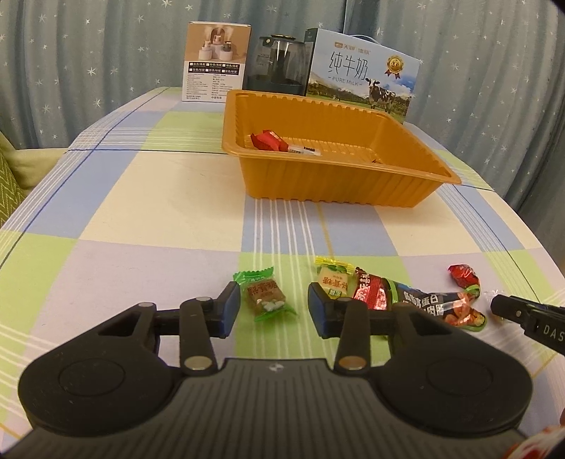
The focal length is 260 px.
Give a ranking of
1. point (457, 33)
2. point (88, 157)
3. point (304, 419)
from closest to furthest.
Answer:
1. point (304, 419)
2. point (88, 157)
3. point (457, 33)

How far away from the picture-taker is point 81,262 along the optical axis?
0.169 m

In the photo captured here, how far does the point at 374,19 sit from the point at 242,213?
0.747 meters

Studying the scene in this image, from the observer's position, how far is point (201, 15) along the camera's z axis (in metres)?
0.558

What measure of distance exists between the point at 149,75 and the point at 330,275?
816 millimetres

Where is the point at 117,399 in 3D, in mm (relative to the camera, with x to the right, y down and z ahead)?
(-35, 39, 41)

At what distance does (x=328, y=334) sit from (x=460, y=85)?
1032 mm

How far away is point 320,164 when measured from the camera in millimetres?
230

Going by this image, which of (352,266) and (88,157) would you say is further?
(88,157)

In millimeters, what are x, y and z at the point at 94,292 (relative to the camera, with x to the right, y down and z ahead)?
(-130, 49, 153)

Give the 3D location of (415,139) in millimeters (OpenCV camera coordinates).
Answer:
(202, -122, 332)

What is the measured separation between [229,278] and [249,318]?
0.118 ft

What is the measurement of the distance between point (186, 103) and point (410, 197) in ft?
1.548

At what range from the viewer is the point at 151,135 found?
357 millimetres

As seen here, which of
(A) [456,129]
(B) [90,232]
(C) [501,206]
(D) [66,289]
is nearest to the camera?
(D) [66,289]

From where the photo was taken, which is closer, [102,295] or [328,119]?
[102,295]

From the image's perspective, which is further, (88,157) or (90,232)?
(88,157)

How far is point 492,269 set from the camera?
23.7 centimetres

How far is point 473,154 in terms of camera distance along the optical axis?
93.7 cm

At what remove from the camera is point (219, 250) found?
0.208m

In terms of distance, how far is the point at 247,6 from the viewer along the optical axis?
1.870ft

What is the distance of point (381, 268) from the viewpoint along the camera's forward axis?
220 millimetres

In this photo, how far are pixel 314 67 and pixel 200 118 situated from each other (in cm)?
28.2
